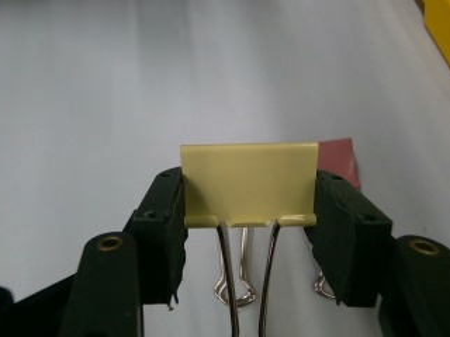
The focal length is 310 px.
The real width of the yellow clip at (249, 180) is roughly 0.022 m.
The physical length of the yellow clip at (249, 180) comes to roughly 0.033 m.
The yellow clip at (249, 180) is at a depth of 0.078 m.
